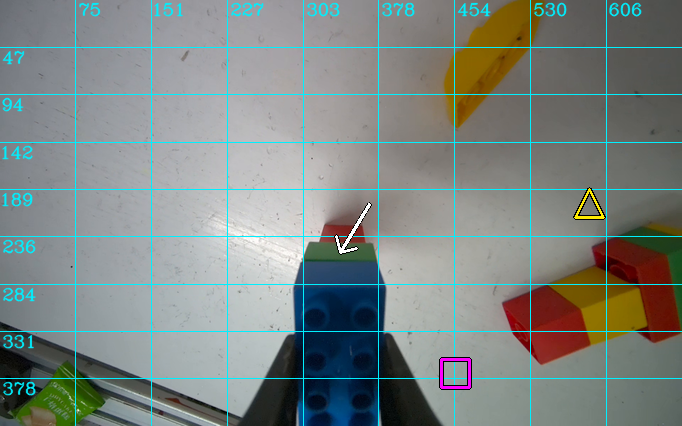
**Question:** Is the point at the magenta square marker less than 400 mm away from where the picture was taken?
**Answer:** yes

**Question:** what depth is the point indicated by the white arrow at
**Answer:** roughly 105 mm

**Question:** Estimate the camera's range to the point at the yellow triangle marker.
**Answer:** roughly 185 mm

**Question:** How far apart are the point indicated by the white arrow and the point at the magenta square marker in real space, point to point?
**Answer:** roughly 207 mm

